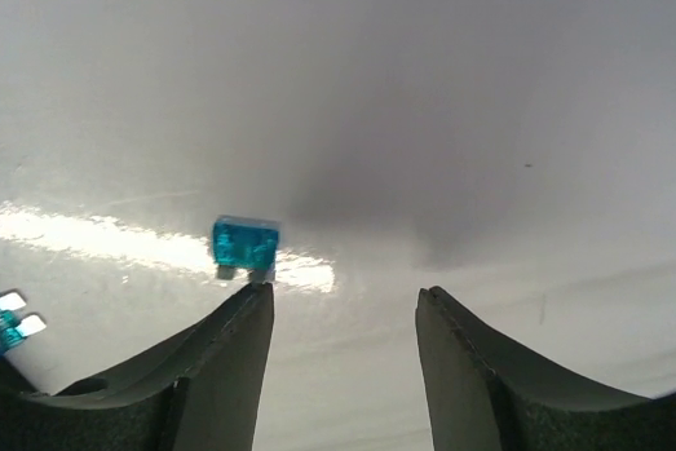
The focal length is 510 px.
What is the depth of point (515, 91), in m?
0.134
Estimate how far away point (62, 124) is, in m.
0.127
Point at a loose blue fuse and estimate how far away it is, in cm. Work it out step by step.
Position in the image: (247, 244)
Endpoints: (211, 246), (276, 253)
Size in the image = sqrt((276 - 211)^2 + (253 - 246)^2) = 65 px
Real size: about 1.9 cm
Depth = focal length * real size / size in the image = 510 * 1.9 / 65 = 14.9 cm
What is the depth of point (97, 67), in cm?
12.1
